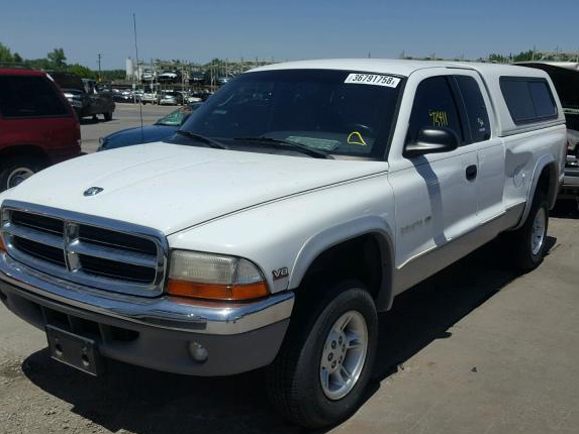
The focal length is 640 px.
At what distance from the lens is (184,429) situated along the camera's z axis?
134 inches

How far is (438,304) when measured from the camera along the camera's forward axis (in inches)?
214

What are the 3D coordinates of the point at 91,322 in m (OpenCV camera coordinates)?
(-0.96, 0.51, 3.06)

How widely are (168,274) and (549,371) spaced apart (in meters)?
2.73

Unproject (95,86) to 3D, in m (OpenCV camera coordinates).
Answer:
(-9.17, -6.18, 30.16)

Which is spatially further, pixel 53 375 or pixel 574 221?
pixel 574 221

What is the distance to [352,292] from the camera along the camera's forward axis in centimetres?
336

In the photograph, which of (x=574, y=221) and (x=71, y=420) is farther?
(x=574, y=221)

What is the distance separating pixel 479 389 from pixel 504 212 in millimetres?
1854

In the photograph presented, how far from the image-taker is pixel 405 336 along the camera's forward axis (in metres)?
4.70

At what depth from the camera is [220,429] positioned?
3.41 meters

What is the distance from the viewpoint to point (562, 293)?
578 centimetres

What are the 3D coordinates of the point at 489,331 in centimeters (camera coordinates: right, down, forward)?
(152, 87, 482)

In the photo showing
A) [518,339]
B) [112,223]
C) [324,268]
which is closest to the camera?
[112,223]

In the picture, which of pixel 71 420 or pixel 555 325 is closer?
pixel 71 420

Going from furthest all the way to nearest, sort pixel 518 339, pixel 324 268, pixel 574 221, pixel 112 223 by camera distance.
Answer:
1. pixel 574 221
2. pixel 518 339
3. pixel 324 268
4. pixel 112 223

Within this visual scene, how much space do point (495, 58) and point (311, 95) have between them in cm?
1983

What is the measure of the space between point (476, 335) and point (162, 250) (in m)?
2.88

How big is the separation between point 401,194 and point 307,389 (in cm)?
130

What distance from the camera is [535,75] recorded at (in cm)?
644

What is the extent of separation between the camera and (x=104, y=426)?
11.2ft

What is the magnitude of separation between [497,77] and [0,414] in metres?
4.55

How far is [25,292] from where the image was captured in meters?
3.24
